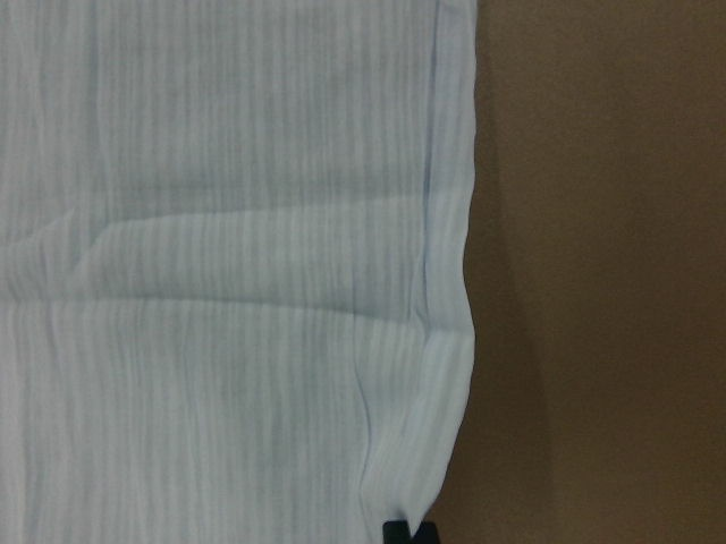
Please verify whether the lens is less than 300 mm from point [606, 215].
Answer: Yes
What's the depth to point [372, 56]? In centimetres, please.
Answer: Roughly 18 cm
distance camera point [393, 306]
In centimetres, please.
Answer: Roughly 18 cm
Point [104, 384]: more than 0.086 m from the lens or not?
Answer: Yes
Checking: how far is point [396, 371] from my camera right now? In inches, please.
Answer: Roughly 7 in
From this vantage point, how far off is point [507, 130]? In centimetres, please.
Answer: Roughly 18 cm
